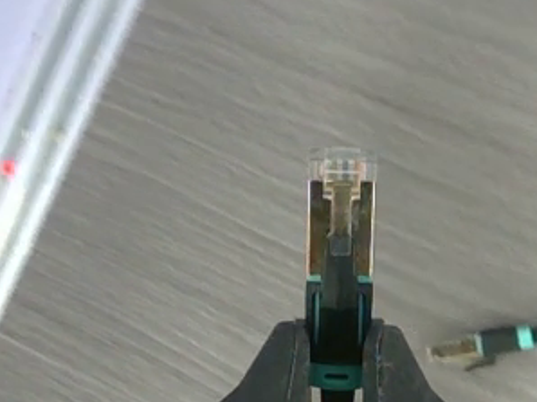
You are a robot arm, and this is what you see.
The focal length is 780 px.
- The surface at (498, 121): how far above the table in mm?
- 0 millimeters
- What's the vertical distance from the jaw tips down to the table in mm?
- 194 millimeters
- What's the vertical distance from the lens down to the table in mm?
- 341 millimeters
